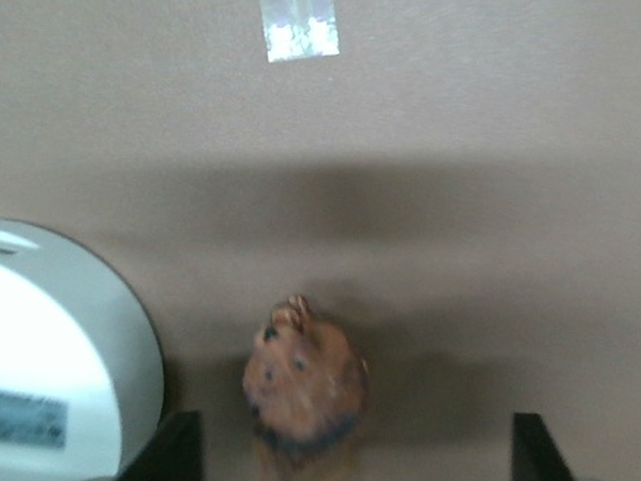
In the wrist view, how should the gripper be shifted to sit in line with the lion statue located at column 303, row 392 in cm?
left: 1.1 cm, up: 2.3 cm
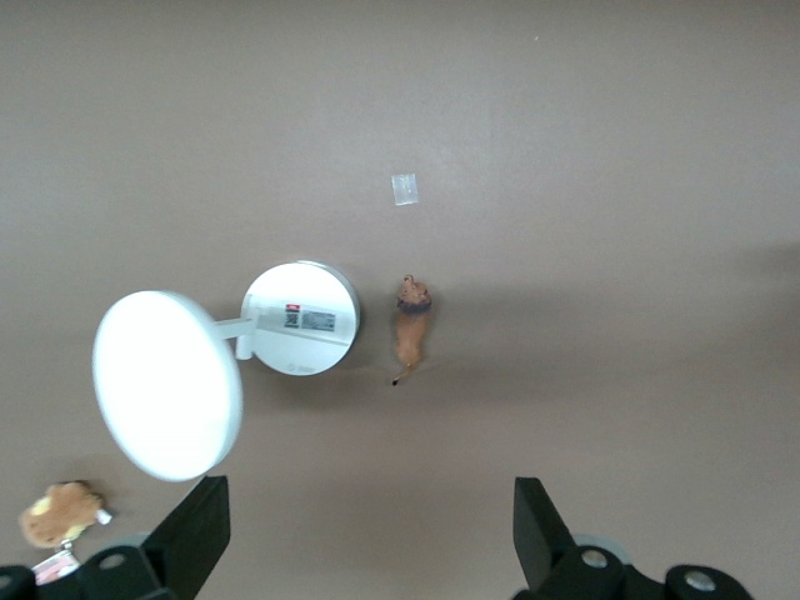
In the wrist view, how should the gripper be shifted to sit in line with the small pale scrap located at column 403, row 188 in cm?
right: 0.9 cm, up: 15.3 cm
